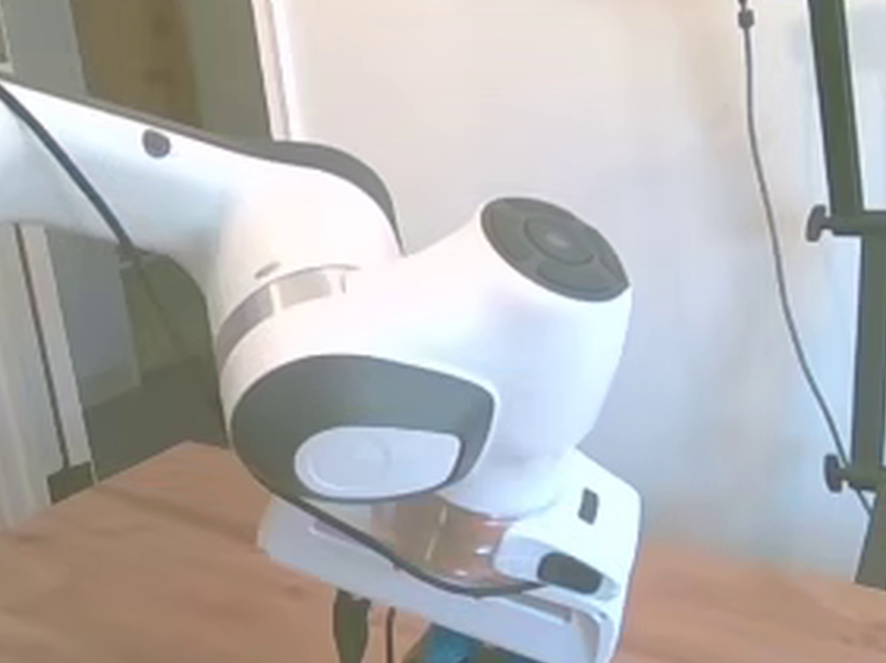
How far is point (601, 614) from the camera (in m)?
0.609
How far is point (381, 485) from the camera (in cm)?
51.8
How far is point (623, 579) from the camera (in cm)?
58.7
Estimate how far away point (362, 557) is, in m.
0.649
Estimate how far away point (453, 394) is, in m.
0.502
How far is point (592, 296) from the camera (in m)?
0.500
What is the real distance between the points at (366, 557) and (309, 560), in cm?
3.4
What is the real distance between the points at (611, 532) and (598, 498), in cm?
1.9
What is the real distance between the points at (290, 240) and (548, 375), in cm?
12.6
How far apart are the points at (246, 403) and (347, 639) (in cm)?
25.9
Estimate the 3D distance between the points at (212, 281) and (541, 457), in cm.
16.9
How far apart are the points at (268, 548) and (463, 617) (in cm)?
11.1
